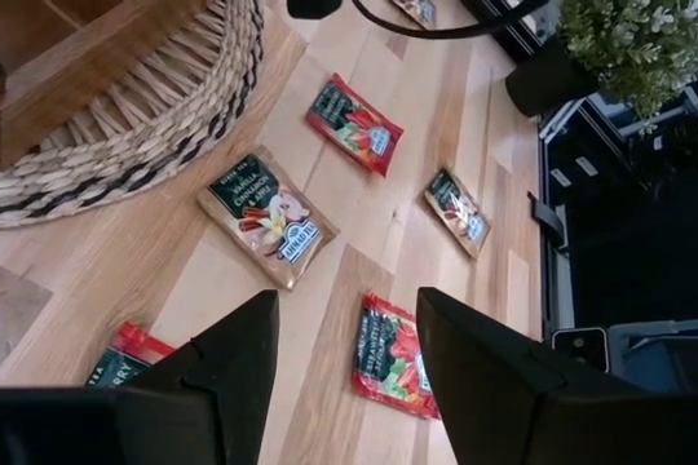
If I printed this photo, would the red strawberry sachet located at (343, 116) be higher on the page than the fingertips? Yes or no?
yes
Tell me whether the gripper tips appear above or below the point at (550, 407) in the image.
above
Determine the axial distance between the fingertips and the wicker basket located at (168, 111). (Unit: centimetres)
14.9 cm
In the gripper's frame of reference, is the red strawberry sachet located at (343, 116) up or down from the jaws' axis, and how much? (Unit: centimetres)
up 3.2 cm
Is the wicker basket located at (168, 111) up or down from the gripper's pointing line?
up
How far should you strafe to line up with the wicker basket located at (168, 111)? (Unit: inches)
left 3.6 in
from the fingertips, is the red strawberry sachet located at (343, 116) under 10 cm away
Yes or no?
no
